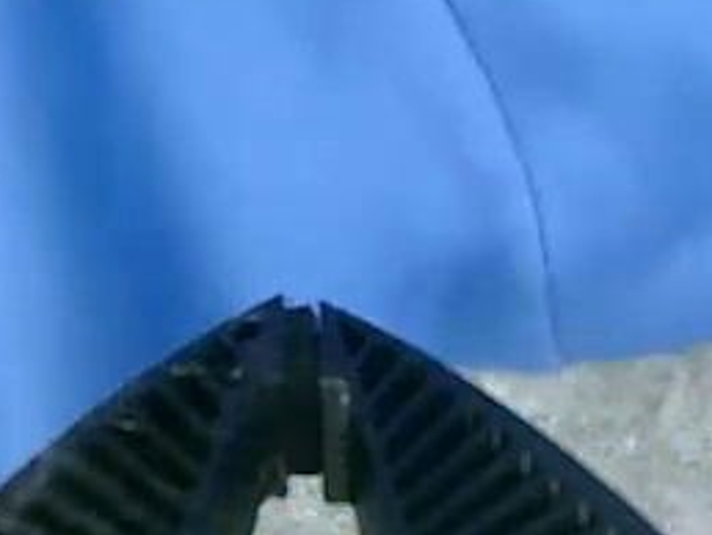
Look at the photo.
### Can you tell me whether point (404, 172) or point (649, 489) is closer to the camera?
point (404, 172)

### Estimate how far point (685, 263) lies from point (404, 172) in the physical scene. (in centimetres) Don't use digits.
four centimetres

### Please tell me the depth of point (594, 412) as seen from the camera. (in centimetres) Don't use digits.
seventeen centimetres

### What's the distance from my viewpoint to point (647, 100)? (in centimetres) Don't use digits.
fifteen centimetres

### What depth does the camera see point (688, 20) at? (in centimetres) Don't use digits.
fourteen centimetres

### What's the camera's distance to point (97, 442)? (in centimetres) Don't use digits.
eleven centimetres

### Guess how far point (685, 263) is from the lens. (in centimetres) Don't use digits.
fifteen centimetres

